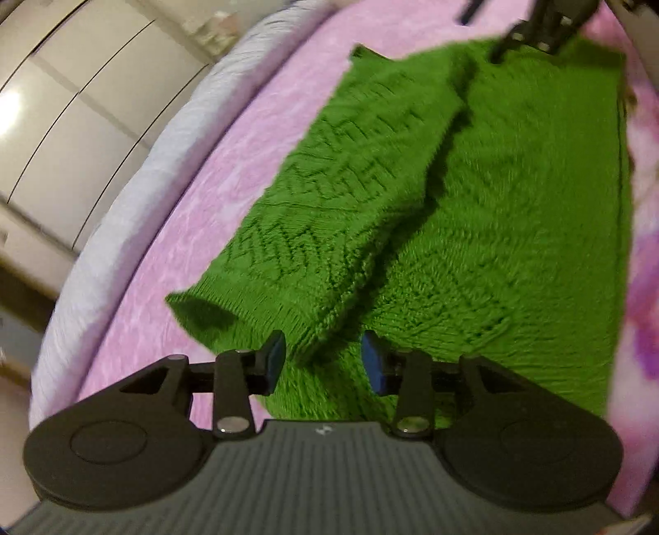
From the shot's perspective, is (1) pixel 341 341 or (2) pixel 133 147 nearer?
(1) pixel 341 341

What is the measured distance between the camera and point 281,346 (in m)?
0.129

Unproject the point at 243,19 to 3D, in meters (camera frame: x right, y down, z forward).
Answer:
(-0.379, -1.163, 1.083)

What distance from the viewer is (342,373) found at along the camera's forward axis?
0.162 m

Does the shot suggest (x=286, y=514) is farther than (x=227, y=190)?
No

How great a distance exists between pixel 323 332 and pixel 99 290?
791 mm

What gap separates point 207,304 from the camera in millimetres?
237

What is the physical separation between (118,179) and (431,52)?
83.36 inches

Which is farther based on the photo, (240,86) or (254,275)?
(240,86)

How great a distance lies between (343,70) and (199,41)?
74.67 inches

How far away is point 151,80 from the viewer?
5.523 feet

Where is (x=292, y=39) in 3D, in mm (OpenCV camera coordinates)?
(-112, -827, 909)

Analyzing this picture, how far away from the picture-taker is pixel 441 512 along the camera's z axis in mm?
35

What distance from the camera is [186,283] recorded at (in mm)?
440

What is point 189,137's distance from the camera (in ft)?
2.559

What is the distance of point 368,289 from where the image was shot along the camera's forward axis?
0.587ft

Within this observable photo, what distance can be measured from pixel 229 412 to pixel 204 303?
0.190 m
